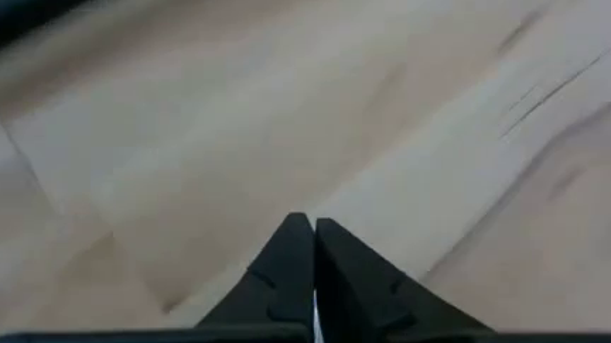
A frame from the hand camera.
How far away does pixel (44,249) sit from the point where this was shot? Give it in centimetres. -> 12.2
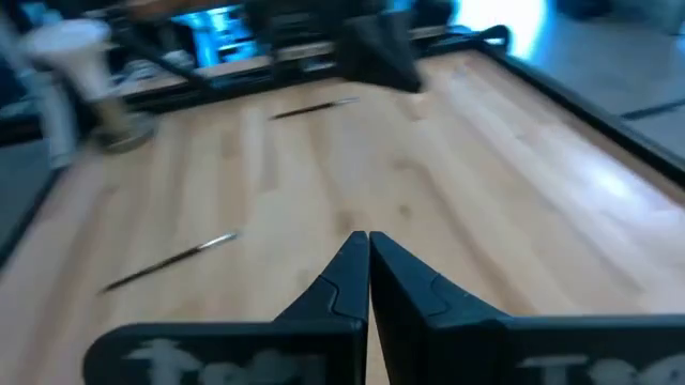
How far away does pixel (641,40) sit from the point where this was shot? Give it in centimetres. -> 242.0
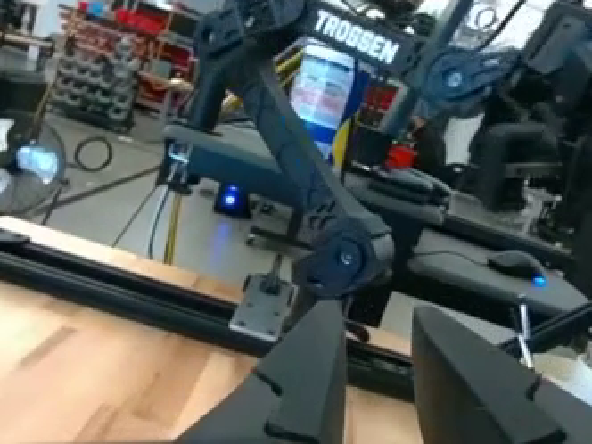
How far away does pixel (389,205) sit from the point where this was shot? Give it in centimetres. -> 86.0
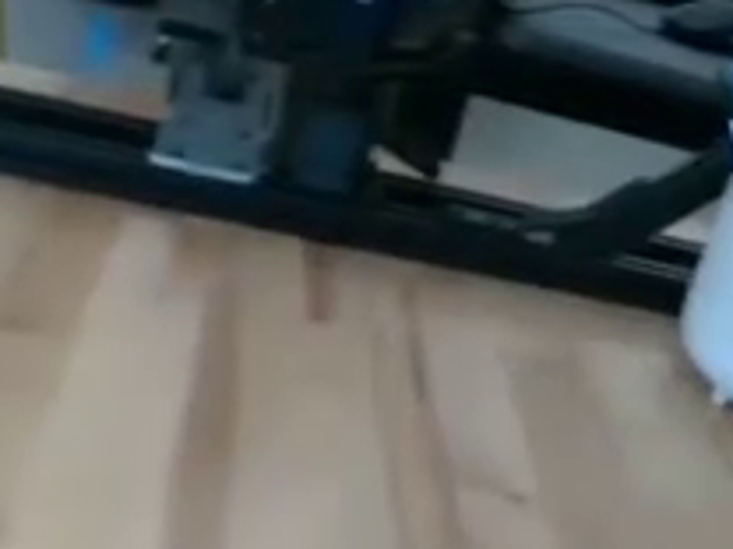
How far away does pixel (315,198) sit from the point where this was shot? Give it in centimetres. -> 57.3
